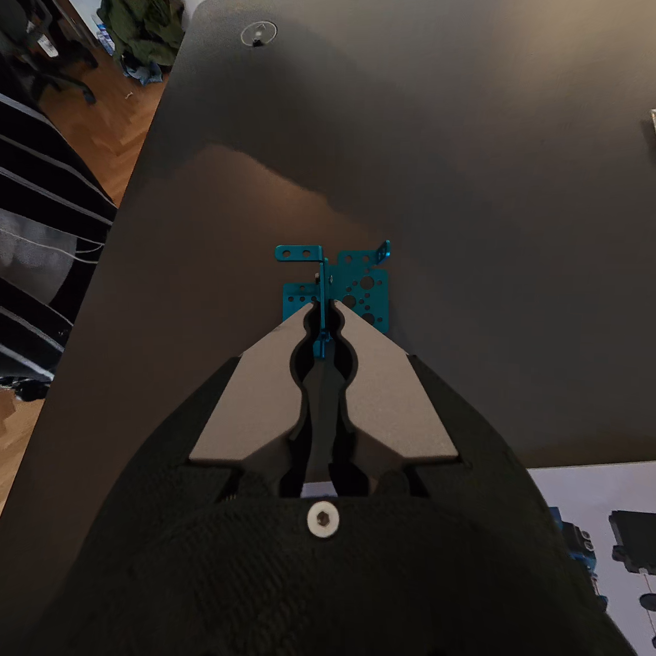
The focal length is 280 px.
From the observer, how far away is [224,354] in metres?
0.173

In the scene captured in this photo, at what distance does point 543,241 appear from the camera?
17.1 centimetres

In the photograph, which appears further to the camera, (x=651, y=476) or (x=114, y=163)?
(x=114, y=163)

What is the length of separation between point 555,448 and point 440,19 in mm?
340

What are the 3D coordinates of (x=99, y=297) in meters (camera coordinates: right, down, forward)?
(-0.161, -0.022, 0.194)

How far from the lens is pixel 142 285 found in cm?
19.3

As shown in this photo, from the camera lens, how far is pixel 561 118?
0.195 m

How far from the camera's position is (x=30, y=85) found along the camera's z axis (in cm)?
188.8

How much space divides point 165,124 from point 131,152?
2007 millimetres

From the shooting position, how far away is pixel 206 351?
17.4cm

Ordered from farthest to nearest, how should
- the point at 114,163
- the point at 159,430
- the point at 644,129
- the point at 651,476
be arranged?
the point at 114,163 > the point at 644,129 > the point at 651,476 > the point at 159,430

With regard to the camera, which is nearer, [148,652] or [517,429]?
[148,652]

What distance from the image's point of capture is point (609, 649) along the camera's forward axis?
1.56 inches

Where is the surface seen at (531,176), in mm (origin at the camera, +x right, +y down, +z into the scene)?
(136, -102, 185)

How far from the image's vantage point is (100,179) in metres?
1.648

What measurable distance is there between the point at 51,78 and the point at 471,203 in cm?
305.2

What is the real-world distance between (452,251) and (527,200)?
61 mm
